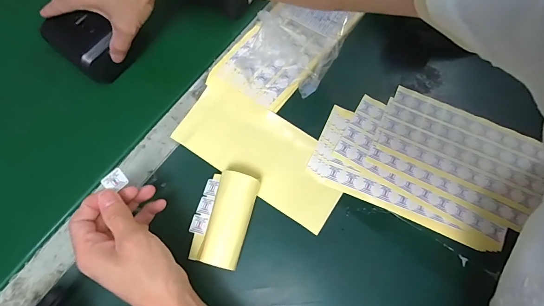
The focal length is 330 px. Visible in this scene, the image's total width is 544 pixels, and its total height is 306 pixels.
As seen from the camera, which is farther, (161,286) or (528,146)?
(528,146)

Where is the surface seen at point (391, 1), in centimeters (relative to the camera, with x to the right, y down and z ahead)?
(10.5, -13.3, 28.9)

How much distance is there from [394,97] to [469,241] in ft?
0.620

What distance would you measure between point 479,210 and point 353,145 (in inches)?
6.18

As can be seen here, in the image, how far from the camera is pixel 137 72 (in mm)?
546

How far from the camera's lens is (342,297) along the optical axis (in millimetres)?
352

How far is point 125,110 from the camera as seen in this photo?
561 mm

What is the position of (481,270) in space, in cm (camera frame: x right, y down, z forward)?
(22.6, 12.8, 35.8)

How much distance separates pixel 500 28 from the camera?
242 millimetres

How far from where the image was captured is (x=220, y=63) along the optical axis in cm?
42.3

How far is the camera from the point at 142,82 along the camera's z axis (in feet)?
1.819

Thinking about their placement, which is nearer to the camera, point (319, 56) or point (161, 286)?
point (161, 286)

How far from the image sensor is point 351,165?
0.389 metres

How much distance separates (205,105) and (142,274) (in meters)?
0.209

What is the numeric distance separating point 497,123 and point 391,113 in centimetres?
13.0

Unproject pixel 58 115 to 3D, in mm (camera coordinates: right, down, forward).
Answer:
(-339, -60, 526)

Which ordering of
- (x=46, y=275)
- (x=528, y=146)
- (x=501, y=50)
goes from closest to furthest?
1. (x=501, y=50)
2. (x=46, y=275)
3. (x=528, y=146)

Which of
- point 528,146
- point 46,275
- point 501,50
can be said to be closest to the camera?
point 501,50

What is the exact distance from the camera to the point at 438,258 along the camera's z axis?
0.364m

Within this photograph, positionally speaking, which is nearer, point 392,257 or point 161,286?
point 161,286

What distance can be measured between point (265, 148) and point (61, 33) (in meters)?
0.274

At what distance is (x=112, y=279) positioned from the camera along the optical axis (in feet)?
0.878

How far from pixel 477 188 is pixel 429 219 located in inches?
2.67
